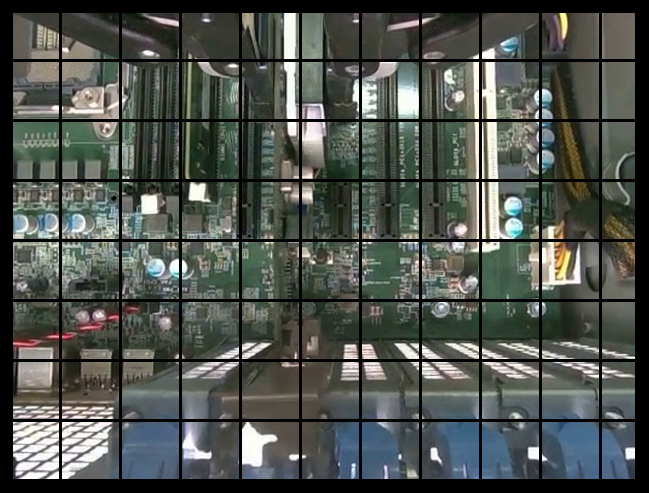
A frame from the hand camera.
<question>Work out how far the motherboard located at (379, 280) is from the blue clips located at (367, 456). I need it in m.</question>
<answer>0.127 m</answer>
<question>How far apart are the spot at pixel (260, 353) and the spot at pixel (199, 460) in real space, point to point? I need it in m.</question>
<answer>0.060 m</answer>
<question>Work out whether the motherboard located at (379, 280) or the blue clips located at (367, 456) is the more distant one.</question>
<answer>the motherboard</answer>
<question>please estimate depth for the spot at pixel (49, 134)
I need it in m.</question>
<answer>0.221 m</answer>
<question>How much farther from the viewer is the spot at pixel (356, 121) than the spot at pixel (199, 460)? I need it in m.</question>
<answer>0.116 m</answer>
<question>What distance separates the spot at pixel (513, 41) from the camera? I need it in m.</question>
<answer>0.208 m</answer>
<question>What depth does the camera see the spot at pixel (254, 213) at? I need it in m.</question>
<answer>0.207 m</answer>
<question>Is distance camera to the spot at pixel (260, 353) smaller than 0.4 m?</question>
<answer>yes</answer>
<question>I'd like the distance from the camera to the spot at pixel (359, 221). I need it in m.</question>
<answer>0.211 m</answer>
